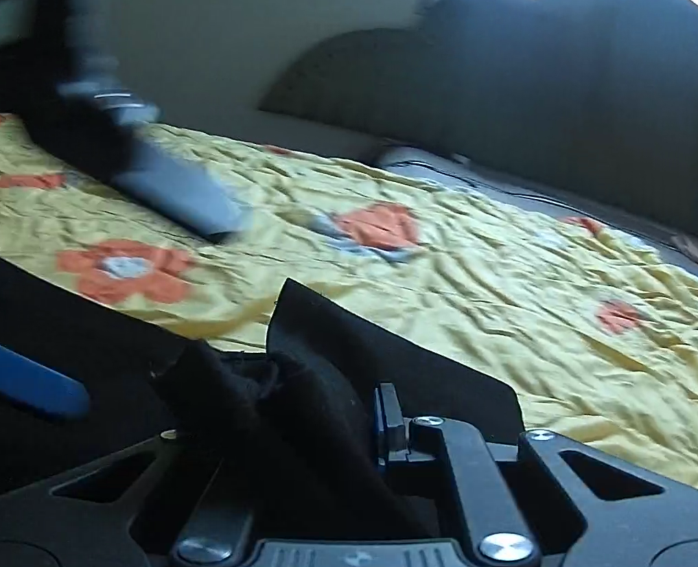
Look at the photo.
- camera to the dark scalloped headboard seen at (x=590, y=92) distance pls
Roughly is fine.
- 136 centimeters
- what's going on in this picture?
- a gripper is holding some black fabric over a bed with a wrinkled yellow floral sheet, while another blurry arm-like thing shows at the upper left.
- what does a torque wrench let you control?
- how tightly a bolt is turned
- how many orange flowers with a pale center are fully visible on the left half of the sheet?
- there is one.
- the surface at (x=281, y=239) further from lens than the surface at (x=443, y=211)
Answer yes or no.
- no
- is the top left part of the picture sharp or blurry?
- blurry, looks like motion blur
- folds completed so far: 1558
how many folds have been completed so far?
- 1558 folds
